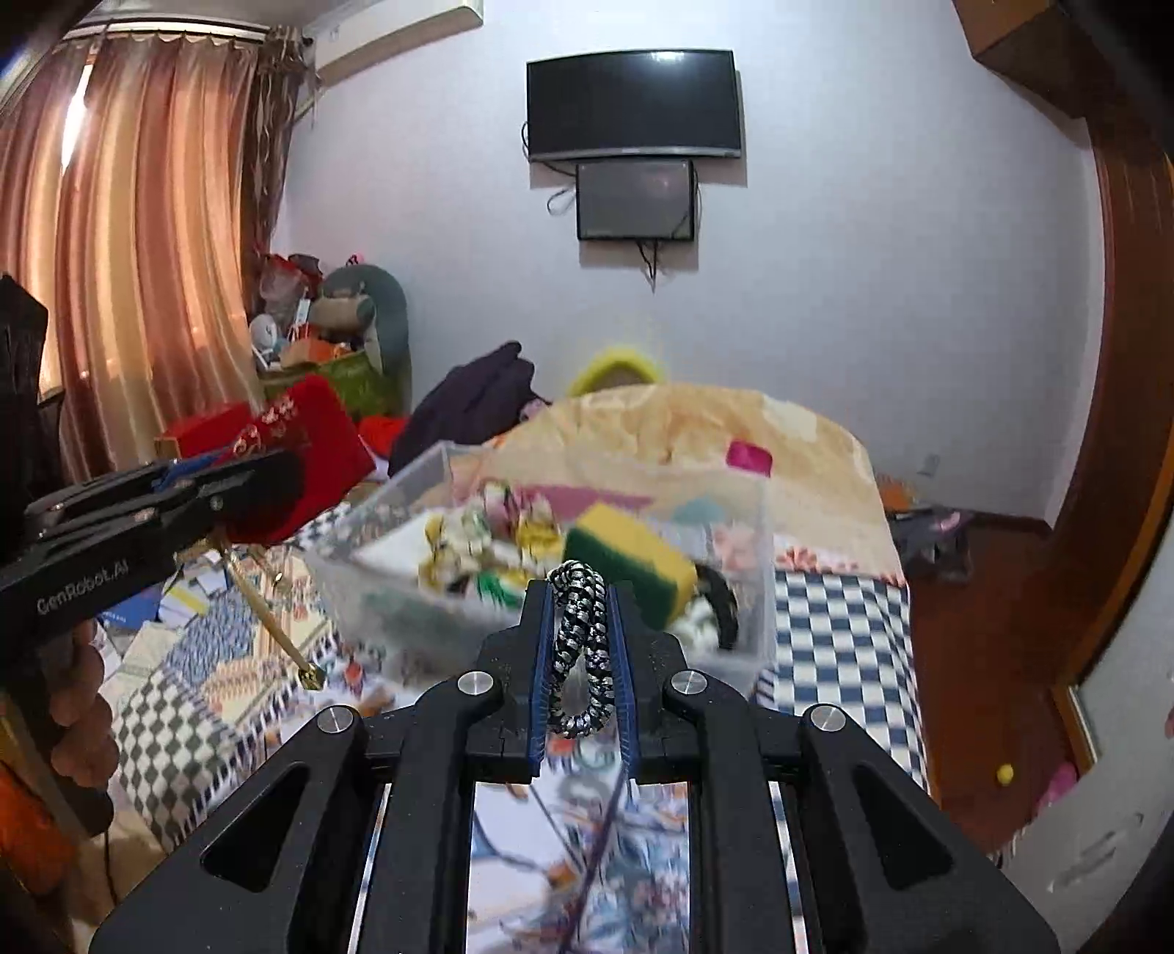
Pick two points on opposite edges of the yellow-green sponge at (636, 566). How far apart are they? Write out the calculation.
True size: about 6.7 cm
Edges: (577, 520), (687, 606)
Size in the image = sqrt((687 - 577)^2 + (606 - 520)^2) = 140 px
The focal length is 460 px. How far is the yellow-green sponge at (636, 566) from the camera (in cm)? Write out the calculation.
Depth = focal length * true size / size in the image = 460 * 6.7 / 140 = 22.0 cm
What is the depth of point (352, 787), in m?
0.06
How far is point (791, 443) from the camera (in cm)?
76.1
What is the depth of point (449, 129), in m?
1.32
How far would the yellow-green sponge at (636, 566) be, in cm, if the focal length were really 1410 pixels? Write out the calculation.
Depth = focal length * true size / size in the image = 1410 * 6.7 / 140 = 67.5 cm
